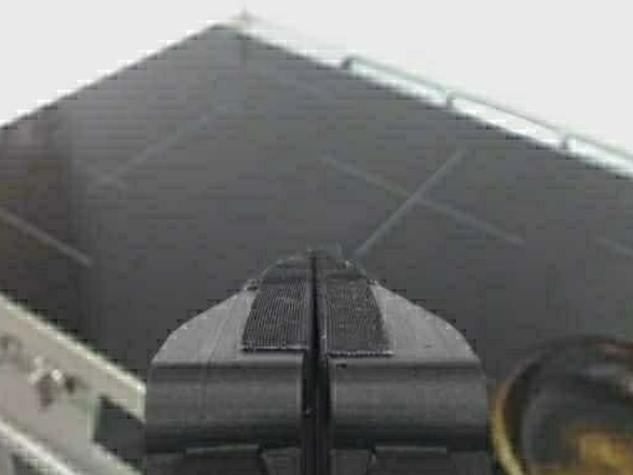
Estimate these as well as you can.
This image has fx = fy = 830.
Operator: what is distance of the point at (39,156) to the camera
In centimeters, please. Just the number.
Robot: 84
Operator: From this vantage point, how far off is the point at (348,44)? In centimeters, please. Just the number.
Robot: 103
Operator: What's the distance to the point at (249,69) from the camera position? In centimeters, please. Just the number.
Robot: 103
Operator: What distance is the point at (408,36) from the camera at? In centimeters, please. Just the number.
Robot: 99
Operator: Between the point at (40,402) and the point at (393,162), what's closest to the camera?
Robot: point at (40,402)
